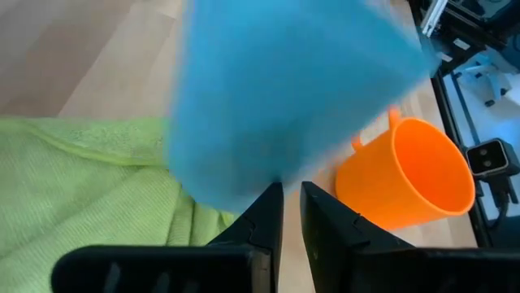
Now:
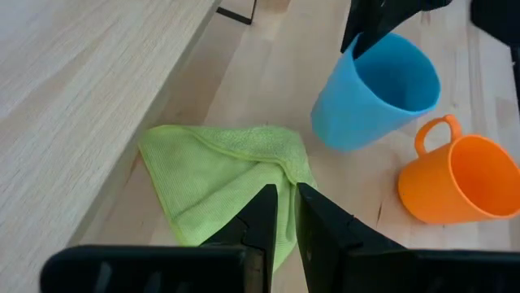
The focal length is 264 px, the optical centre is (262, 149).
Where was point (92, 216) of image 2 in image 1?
out of view
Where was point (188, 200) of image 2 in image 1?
[8, 238]
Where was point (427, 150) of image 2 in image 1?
[364, 142]
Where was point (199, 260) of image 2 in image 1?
on the gripper
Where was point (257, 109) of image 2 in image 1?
[149, 98]
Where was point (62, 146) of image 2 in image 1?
out of view
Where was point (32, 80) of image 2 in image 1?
out of view
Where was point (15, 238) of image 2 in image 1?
out of view
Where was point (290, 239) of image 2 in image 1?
hidden
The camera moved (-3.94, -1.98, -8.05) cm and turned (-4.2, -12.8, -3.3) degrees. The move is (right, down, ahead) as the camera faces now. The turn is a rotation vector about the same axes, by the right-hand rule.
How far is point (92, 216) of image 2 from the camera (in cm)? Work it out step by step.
In image 1: out of view, so can't triangulate
Estimated depth ≈ 13.3 cm
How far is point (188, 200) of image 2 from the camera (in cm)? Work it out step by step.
In image 1: (8, 238)
Lens distortion: small
Corrected for the turn = (8, 238) rotated by (4.2, 12.8, 3.3) degrees = (103, 194)
Shift in x = 103 - 188 = -85 px
Pixels from centre = 103 - 262 = -159 px
Depth = (focal length · move right - pixels from centre · move ahead) / shift = (264 · (-3.94) - (-159) · (-8.05)) / (-85) = (-1040.16 - 1279.95) / (-85) = -2320.11 / (-85) = 27.3 cm
